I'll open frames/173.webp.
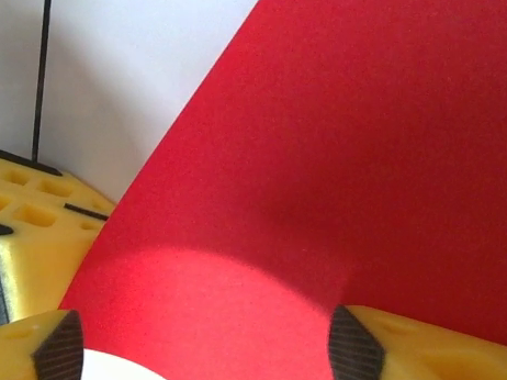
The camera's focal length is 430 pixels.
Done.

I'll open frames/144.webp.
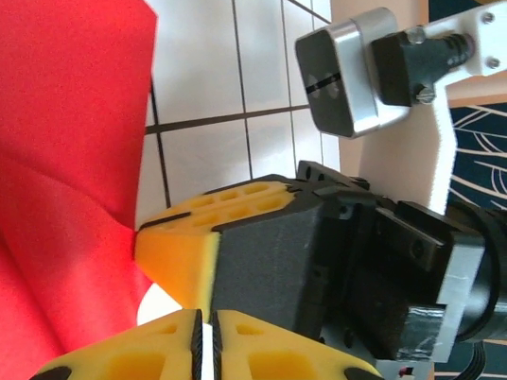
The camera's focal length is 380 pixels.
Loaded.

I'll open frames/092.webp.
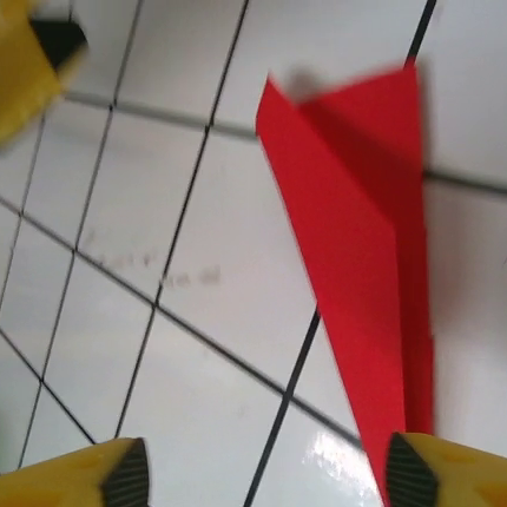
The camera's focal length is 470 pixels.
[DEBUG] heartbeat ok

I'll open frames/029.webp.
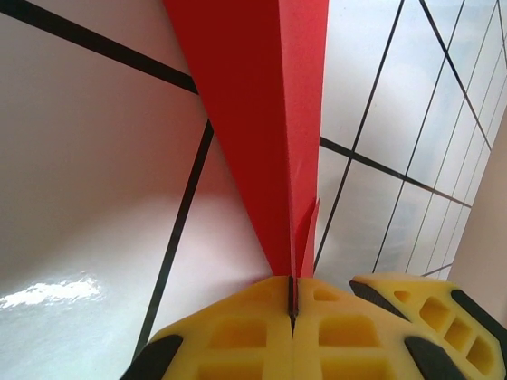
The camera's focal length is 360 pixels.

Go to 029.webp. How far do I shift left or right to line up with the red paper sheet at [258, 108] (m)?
Left: 0.010m.
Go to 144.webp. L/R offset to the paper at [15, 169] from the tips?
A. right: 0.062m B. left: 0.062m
B.
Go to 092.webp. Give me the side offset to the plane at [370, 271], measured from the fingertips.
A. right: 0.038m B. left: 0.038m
A.
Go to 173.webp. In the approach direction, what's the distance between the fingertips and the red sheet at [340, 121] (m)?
0.014m.
